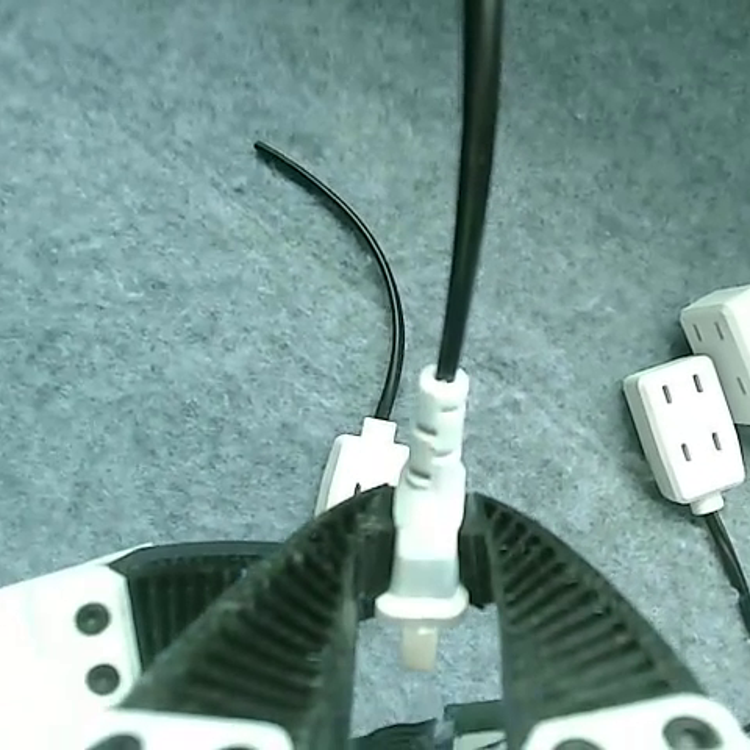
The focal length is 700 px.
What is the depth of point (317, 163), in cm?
27.0
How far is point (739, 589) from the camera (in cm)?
26.5
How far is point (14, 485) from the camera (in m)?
0.25
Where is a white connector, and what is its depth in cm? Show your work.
Position in the image: (675, 399)
Opposite edges: (665, 365), (713, 512)
Span in pixels = √((713 - 665)² + (512 - 365)²) = 155 px
Physical span ≈ 5.8 cm
Depth = focal length × physical span / span in pixels = 700 × 5.8 / 155 = 26.2 cm
